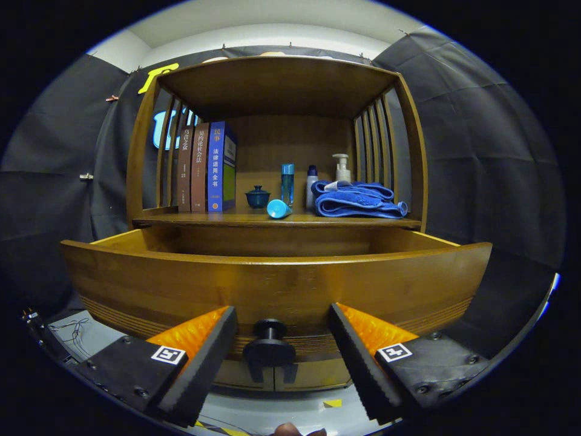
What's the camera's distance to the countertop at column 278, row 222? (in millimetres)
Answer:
296 millimetres
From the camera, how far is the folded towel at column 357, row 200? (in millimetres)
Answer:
351 millimetres
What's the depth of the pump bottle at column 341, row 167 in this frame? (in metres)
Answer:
0.558 metres
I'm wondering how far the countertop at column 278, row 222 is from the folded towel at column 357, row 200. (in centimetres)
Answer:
15.9 centimetres
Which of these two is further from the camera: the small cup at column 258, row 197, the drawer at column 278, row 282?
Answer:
the small cup
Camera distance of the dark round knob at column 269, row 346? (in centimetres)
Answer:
10.3 centimetres
